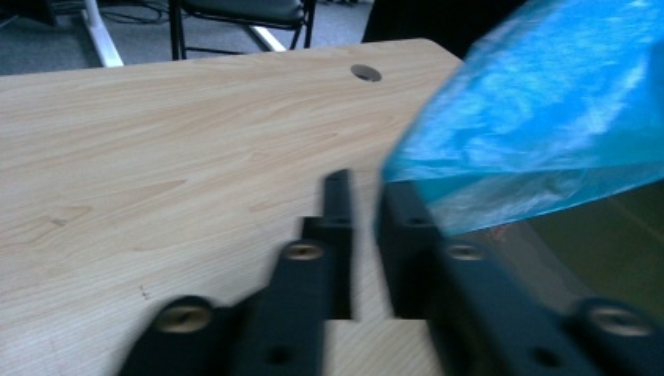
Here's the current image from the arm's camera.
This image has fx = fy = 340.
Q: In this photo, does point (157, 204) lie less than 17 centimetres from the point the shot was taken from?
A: No.
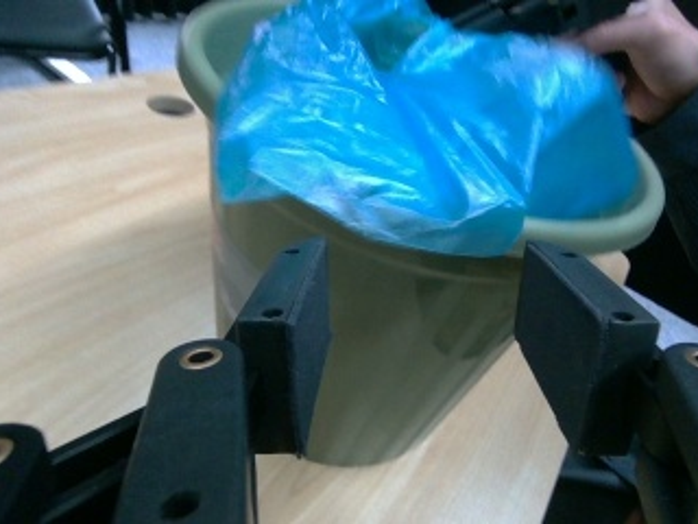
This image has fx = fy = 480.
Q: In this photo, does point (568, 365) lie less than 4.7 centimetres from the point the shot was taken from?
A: No.
